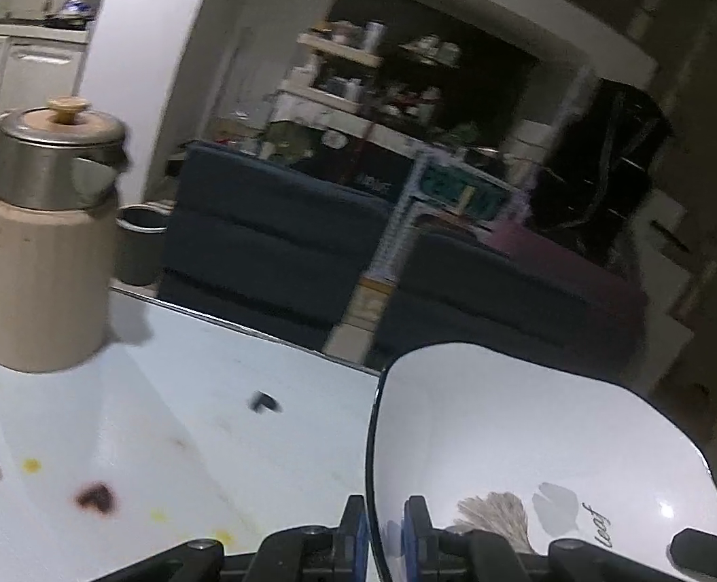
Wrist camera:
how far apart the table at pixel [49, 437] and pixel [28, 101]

Approximately 2.15m.

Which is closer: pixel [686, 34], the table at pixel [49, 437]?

The table at pixel [49, 437].

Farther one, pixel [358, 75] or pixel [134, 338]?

Pixel [358, 75].

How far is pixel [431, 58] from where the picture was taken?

Approximately 1.85m.

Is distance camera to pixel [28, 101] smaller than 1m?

No.

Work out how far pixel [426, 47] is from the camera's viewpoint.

Approximately 1.84m.

